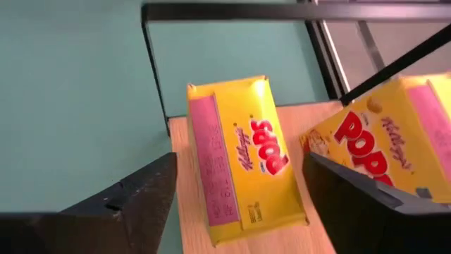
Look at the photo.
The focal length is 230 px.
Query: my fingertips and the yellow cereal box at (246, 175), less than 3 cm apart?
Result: yes
